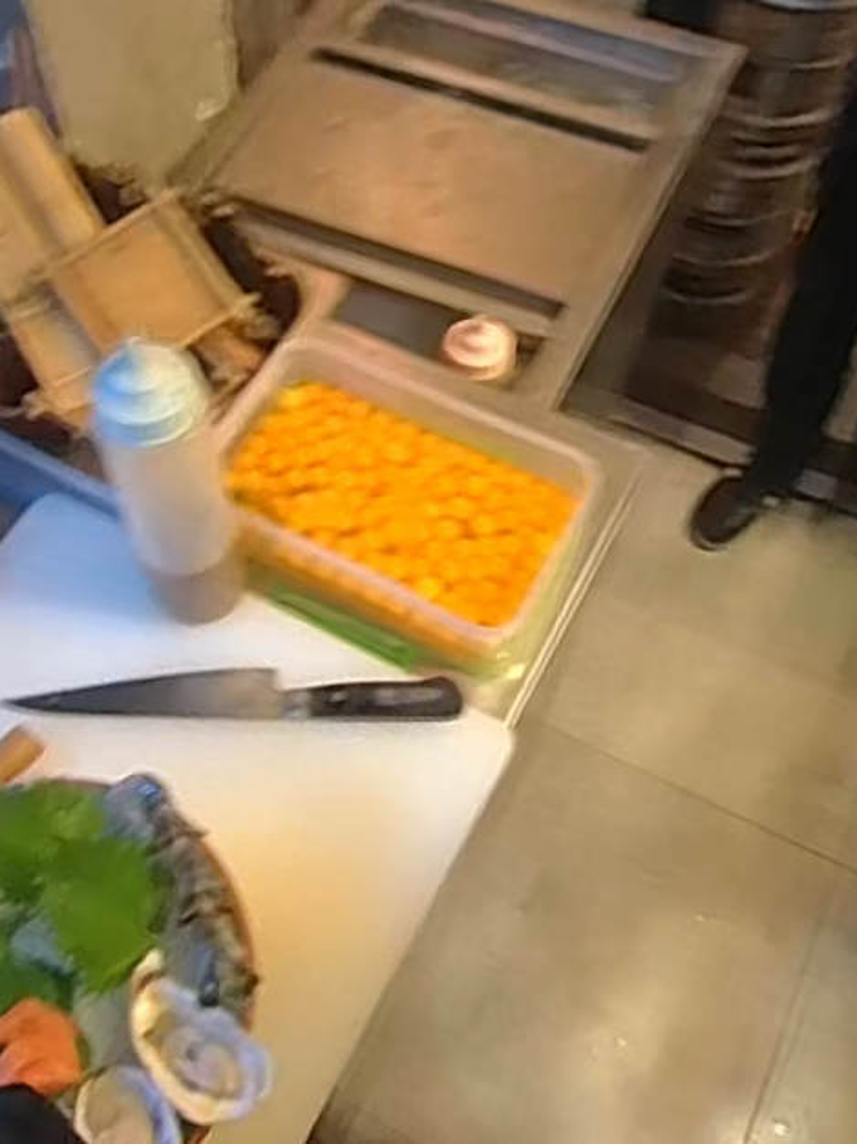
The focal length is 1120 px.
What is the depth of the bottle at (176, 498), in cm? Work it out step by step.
Edge pixels: (136, 339), (194, 623)
Actual size ≈ 17.7 cm
Size in the image = √((194 − 136)² + (623 − 339)²) = 290 px
Distance = focal length × actual size ÷ size in the image = 1120 × 17.7 ÷ 290 = 68.4 cm
